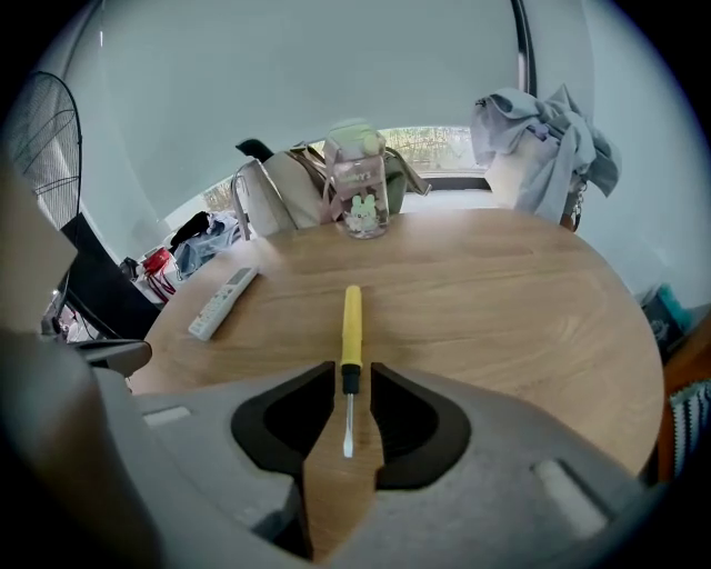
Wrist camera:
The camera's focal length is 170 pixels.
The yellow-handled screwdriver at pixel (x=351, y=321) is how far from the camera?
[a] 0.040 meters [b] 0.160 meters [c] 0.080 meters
[b] 0.160 meters
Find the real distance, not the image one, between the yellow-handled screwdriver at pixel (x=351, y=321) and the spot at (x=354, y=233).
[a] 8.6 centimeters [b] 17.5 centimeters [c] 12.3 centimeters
[b] 17.5 centimeters
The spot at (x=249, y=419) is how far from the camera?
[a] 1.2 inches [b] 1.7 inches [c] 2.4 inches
[b] 1.7 inches
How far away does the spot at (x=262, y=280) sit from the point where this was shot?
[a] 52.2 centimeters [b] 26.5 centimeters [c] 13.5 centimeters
[b] 26.5 centimeters
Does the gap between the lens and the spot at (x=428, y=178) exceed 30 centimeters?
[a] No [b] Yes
[b] Yes
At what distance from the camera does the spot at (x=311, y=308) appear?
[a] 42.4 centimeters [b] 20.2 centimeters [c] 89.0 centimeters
[b] 20.2 centimeters
